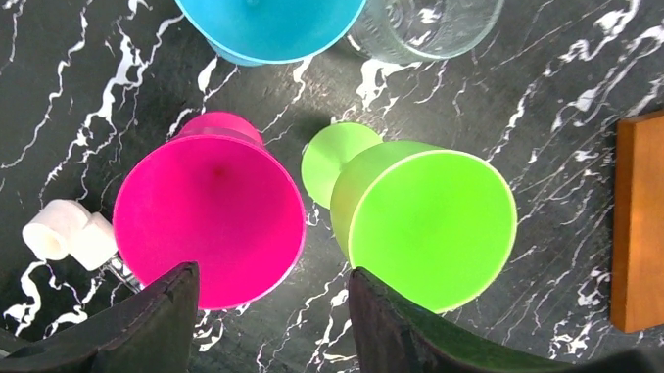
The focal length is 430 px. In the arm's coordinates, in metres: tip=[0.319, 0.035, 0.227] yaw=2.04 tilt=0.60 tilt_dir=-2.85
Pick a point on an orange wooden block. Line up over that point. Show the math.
Orange wooden block: at (656, 266)
Going straight down, the gripper lands at: (255, 213)
Error right in the image ≈ 0.385 m
Error up in the image ≈ -0.091 m
Image right, in the arm's axes = (cos(yaw), sin(yaw)) = (cos(2.04), sin(2.04)) = (-0.452, 0.892)
Image up, in the arm's axes = (-sin(yaw), cos(yaw)) = (-0.892, -0.452)
Move = error right × image right + error up × image up = 0.385 × (-0.452, 0.892) + (-0.091) × (-0.892, -0.452) = (-0.093, 0.385) m
Target = tip + move = (0.319, 0.035) + (-0.093, 0.385) = (0.226, 0.420) m
Distance to move = √((-0.093)² + 0.385²) = 0.396 m
Lined up before moving (within 0.02 m)? 0.396 ≥ 0.02, so no
